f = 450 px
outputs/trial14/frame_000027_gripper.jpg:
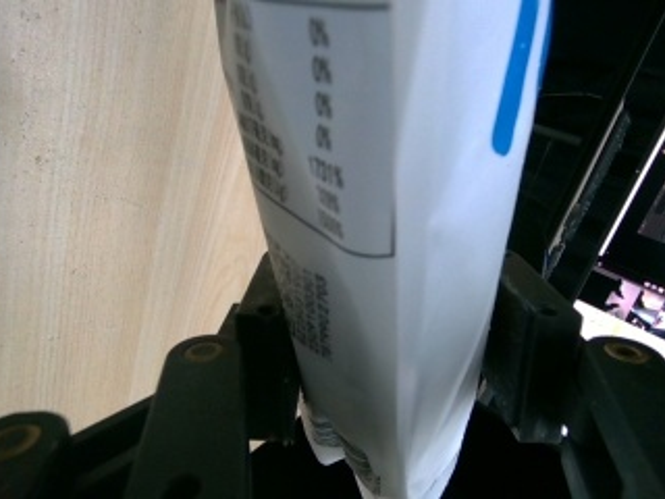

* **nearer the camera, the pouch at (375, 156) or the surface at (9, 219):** The pouch at (375, 156).
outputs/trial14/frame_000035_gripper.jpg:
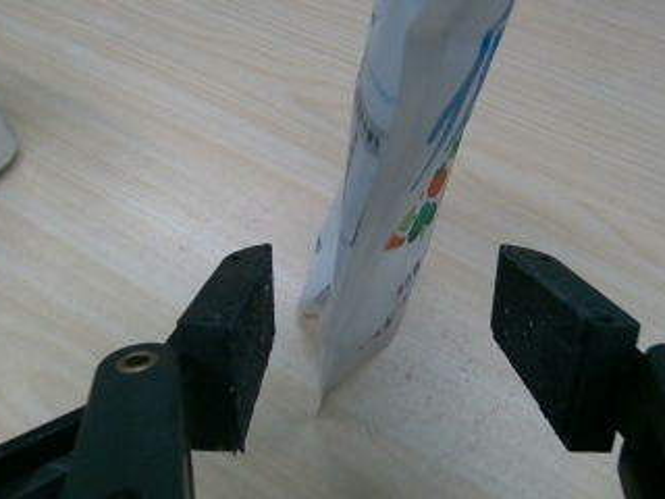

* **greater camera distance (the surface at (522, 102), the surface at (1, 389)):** The surface at (522, 102).
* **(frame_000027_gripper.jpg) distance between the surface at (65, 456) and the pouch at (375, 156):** 5.4 cm.
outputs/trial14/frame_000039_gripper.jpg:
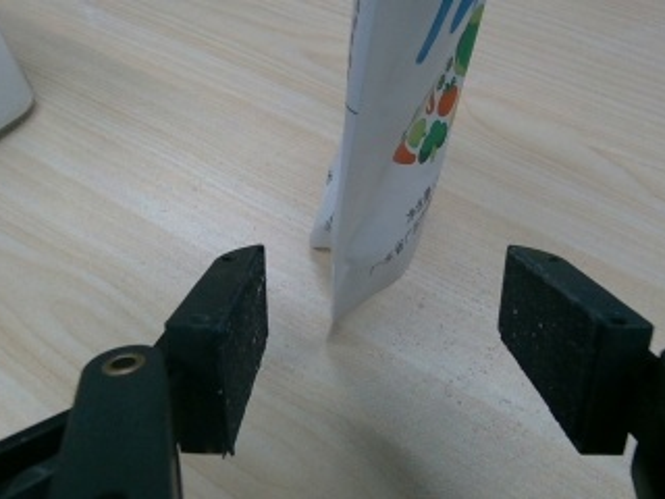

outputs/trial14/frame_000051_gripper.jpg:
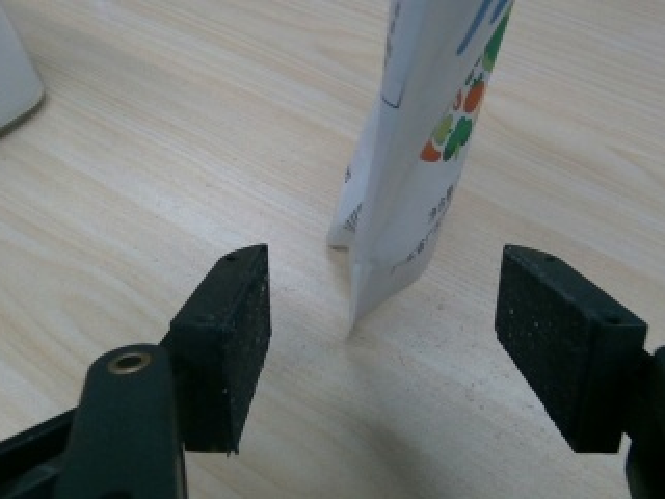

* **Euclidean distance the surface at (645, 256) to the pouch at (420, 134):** 13.8 cm.
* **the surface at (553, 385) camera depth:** 8.0 cm.
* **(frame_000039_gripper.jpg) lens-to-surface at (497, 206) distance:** 19.4 cm.
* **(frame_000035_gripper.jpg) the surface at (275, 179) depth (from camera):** 21.4 cm.
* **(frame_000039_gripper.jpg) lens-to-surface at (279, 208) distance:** 18.6 cm.
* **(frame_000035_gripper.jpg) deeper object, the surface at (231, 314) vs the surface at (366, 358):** The surface at (366, 358).
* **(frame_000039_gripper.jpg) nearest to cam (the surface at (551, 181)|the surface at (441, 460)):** The surface at (441, 460).
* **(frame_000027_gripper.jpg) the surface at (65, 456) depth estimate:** 5.8 cm.
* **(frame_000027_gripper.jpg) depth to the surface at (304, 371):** 8.0 cm.
